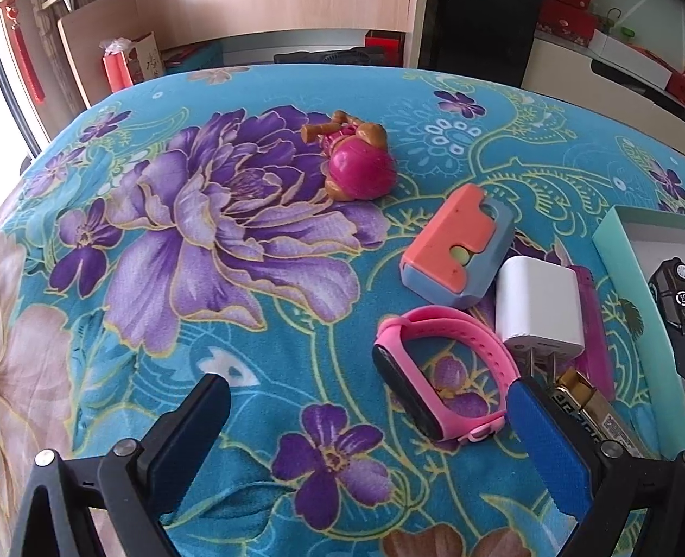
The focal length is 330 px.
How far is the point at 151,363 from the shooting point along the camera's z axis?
137 millimetres

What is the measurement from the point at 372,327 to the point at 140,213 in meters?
0.17

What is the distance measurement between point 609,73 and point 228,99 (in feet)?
4.62

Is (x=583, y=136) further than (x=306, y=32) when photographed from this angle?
No

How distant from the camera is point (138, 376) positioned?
13.3 cm

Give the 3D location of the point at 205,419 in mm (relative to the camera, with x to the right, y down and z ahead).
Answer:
(-43, 44, 91)

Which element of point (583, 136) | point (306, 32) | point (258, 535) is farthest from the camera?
point (306, 32)

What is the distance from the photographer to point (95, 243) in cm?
17.6

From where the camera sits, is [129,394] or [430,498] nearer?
[430,498]

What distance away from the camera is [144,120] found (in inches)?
10.40

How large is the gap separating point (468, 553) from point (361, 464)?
59mm

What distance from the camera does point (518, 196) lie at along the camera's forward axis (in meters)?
0.20

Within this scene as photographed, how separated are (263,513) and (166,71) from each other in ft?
4.94

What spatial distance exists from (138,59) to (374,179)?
1.27 metres

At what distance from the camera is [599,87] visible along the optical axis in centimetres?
84.9

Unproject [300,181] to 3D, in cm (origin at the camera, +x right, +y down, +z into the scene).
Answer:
(-2.7, -6.2, 20.4)

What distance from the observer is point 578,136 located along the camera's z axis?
23.4 cm

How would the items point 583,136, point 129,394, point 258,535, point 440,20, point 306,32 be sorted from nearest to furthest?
1. point 258,535
2. point 129,394
3. point 583,136
4. point 440,20
5. point 306,32

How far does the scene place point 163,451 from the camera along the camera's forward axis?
0.07 m

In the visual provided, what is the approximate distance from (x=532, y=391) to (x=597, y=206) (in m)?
0.19

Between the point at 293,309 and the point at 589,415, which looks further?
the point at 293,309

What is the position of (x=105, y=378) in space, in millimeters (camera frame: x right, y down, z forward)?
(-120, 49, 131)

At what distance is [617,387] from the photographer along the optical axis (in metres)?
0.12
